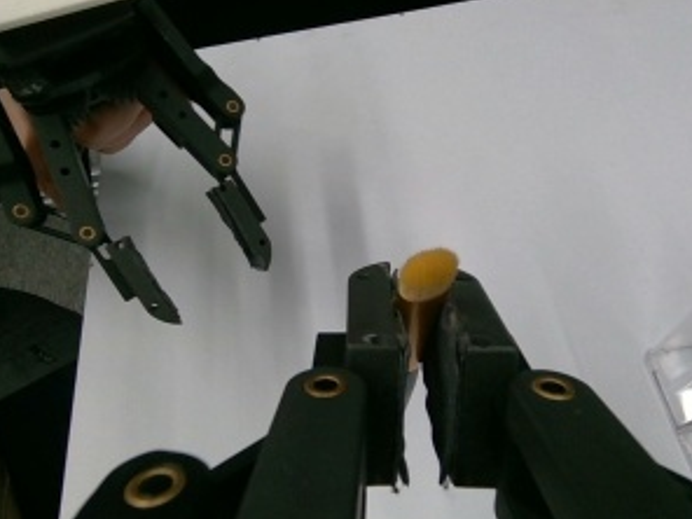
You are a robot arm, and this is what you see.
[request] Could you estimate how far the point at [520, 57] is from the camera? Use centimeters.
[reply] That's 40 centimeters.
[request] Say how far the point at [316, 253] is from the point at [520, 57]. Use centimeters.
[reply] About 23 centimeters, straight-line.
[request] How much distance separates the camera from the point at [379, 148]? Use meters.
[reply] Roughly 0.36 meters.
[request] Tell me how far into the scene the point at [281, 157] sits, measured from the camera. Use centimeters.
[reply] Somewhere near 37 centimeters.
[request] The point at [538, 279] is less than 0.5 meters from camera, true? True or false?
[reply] true
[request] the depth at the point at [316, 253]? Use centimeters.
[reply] Looks like 33 centimeters.
